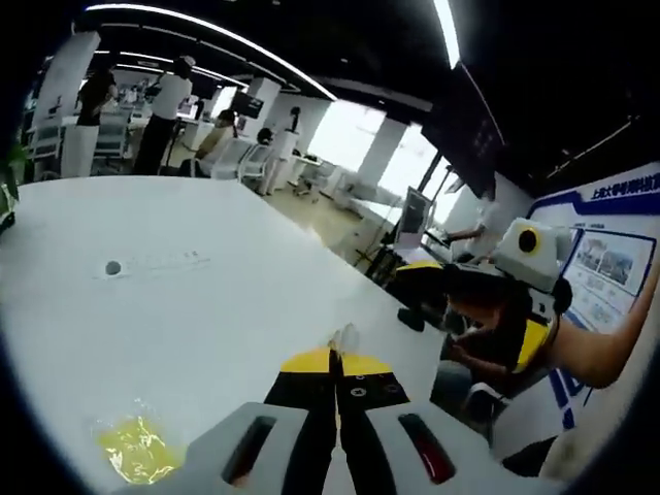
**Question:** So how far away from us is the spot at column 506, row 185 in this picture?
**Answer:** Roughly 3363 millimeters.

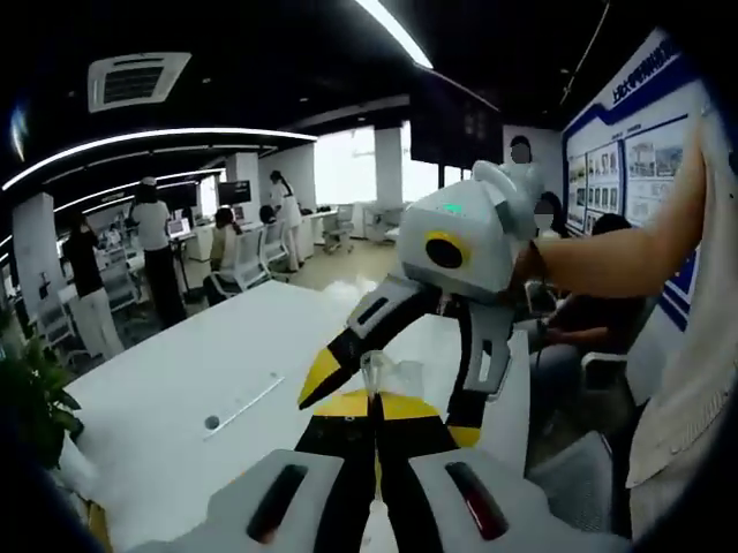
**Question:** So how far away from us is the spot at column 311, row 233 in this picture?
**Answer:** Roughly 4579 millimeters.

